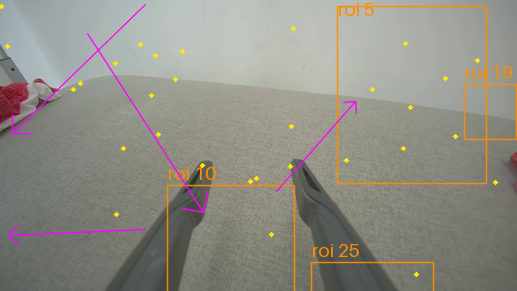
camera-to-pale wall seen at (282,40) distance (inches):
18.7
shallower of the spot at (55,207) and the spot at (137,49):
spot at (55,207)
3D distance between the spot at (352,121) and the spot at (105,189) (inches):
11.0
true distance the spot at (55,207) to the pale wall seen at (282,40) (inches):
19.5
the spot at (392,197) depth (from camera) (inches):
6.2
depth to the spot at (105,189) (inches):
6.9
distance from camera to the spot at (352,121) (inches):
9.9
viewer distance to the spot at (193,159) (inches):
7.8
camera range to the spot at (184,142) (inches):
8.6
